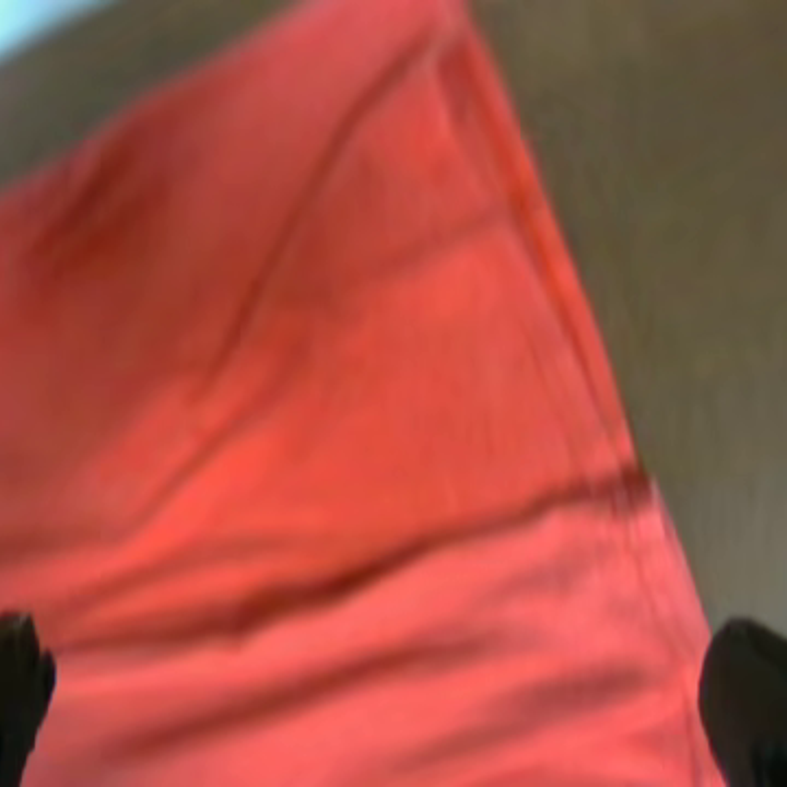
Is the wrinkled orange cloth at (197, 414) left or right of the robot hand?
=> left
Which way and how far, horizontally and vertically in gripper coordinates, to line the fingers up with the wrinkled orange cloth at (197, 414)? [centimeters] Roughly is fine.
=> 9 to the left, 8 down
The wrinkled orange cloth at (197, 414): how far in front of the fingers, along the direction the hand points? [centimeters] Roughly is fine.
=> 23
